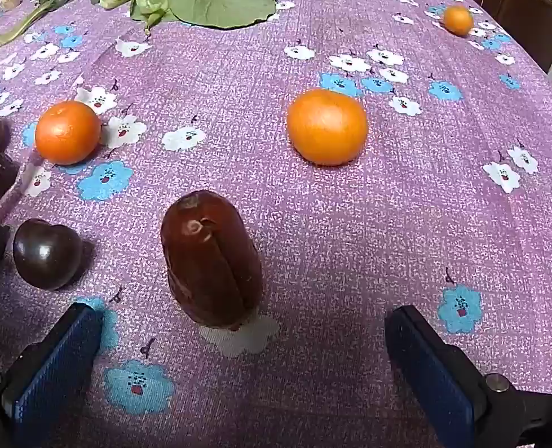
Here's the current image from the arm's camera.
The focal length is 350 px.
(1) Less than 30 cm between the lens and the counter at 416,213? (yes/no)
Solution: Yes
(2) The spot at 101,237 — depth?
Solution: 12.6 cm
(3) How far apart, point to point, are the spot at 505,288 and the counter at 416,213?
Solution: 5.5 cm
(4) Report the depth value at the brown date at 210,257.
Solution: 8.2 cm
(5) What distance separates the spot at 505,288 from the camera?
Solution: 12.7 cm
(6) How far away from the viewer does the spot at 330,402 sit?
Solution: 10.1 cm
